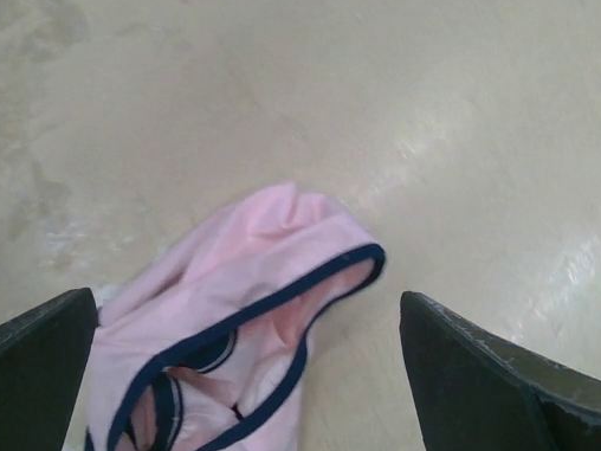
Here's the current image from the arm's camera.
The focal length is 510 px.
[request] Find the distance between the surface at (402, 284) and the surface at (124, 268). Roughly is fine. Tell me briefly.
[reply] Taking depth into account, the surface at (402, 284) and the surface at (124, 268) are 17 centimeters apart.
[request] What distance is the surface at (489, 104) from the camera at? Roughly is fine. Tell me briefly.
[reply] From where the picture was taken, the surface at (489, 104) is about 34 centimeters away.
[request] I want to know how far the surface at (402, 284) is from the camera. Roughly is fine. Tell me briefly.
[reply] Seen from the camera, the surface at (402, 284) lies at a depth of 32 centimeters.
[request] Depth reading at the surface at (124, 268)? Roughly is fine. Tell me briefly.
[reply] Measured from the camera, the surface at (124, 268) is 31 centimeters away.
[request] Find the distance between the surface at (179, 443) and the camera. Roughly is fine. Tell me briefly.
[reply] The distance from the camera to the surface at (179, 443) is 26 centimeters.
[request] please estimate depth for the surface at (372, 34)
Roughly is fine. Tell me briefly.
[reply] The distance between the lens and the surface at (372, 34) is 34 centimeters.
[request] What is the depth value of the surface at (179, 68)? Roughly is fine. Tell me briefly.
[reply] The surface at (179, 68) sits 33 centimeters from the camera.
